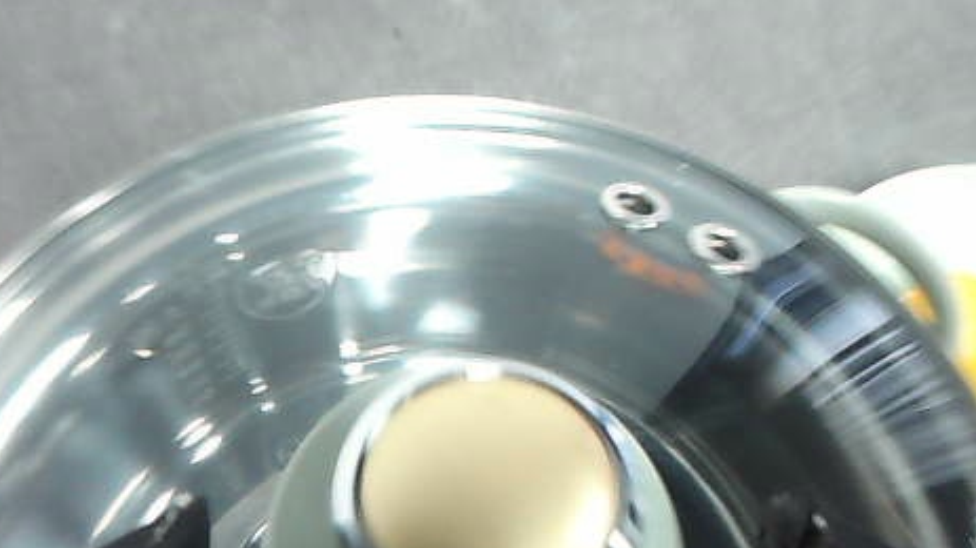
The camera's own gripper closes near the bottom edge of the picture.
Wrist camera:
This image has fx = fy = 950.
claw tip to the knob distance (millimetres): 10
